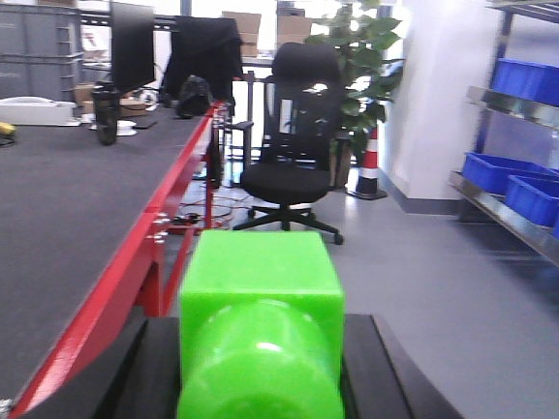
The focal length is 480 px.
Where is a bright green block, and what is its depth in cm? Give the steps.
Position in the image: (263, 294)
Opposite edges: (181, 347), (341, 347)
Span in the image = 341 - 181 = 160 px
Actual span ≈ 3.0 cm
Distance from the camera = focal length · actual span / span in the image = 480 · 3.0 / 160 = 9.0 cm
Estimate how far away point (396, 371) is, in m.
0.092
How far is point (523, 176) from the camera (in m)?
2.412
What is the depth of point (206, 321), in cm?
8.8
